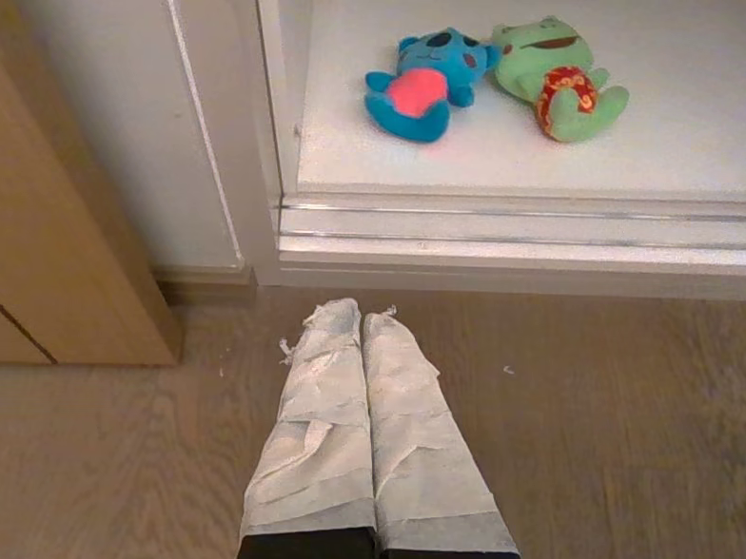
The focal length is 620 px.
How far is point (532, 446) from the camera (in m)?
0.745
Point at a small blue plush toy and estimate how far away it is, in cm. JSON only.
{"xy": [444, 60], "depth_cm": 79.1}
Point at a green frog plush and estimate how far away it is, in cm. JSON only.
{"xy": [546, 74], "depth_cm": 79.2}
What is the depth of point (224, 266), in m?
0.797
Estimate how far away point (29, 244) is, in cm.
54.2
